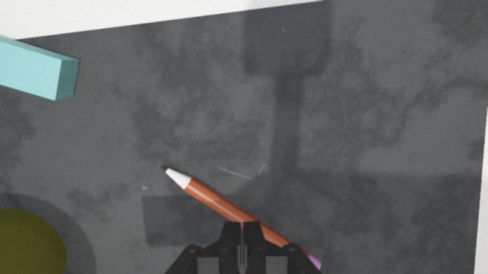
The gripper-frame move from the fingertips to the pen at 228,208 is 0.8 centimeters left, 0.7 centimeters up and 1.4 centimeters forward.
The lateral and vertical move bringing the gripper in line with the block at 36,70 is 10.0 centimeters left and 8.8 centimeters up.
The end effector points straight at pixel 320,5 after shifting 4.2 centimeters right and 12.0 centimeters up.
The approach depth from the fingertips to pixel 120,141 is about 2.1 centimeters.
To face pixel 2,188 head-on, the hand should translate 14.4 centimeters left and 1.8 centimeters up.
